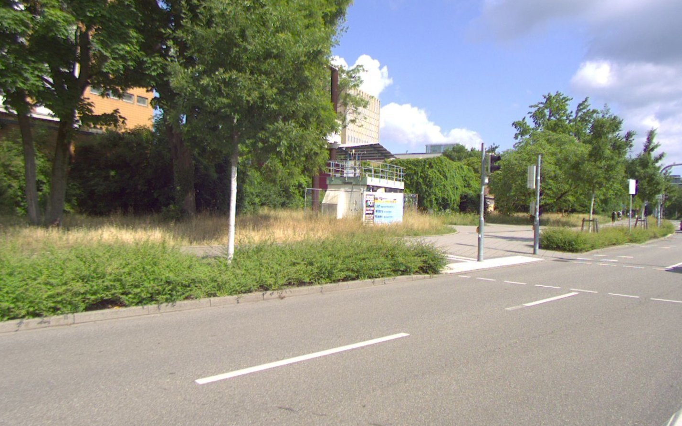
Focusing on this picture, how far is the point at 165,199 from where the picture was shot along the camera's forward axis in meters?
24.2

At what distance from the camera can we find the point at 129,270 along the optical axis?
696 cm

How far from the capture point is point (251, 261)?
28.9 feet

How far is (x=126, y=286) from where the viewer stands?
682cm

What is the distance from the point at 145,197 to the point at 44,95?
13.4 metres

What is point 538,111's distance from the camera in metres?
58.6

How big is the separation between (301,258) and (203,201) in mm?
19210

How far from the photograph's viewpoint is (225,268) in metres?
8.37

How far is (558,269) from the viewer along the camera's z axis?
42.8ft

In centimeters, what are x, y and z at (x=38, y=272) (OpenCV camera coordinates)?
(-435, 82, 656)

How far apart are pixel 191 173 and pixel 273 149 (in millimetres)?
16131

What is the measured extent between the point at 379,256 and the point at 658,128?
2835cm

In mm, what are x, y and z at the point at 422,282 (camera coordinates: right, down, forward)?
(1748, 1443, 10405)

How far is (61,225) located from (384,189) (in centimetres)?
1678

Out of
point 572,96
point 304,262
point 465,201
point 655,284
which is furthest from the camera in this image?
point 572,96

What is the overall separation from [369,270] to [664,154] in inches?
1157

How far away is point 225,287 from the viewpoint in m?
7.88

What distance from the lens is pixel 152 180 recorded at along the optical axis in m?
24.2

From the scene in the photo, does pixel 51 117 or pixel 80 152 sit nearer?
pixel 51 117

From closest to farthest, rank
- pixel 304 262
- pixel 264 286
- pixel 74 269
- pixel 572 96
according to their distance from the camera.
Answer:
pixel 74 269 < pixel 264 286 < pixel 304 262 < pixel 572 96

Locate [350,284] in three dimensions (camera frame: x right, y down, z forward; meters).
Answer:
(0.18, 1.38, 9.55)

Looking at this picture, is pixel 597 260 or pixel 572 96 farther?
pixel 572 96

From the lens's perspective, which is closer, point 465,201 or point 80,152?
point 80,152
